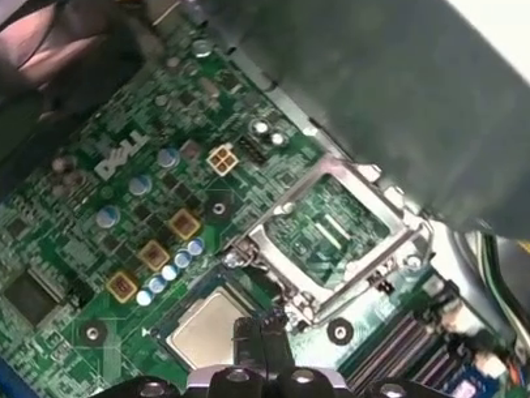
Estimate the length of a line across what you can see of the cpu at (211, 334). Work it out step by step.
Actual size ≈ 3.4 cm
Opposite edges: (184, 362), (241, 305)
Size in pixels = √((241 - 184)² + (362 - 305)²) = 81 px
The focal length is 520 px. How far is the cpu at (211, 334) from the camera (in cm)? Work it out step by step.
Distance = focal length × actual size / size in pixels = 520 × 3.4 / 81 = 21.8 cm
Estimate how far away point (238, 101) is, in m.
0.23
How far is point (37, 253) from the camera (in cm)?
22.0
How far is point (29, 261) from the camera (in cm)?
21.9
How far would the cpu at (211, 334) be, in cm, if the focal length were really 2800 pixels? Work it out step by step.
Distance = focal length × actual size / size in pixels = 2800 × 3.4 / 81 = 117.5 cm
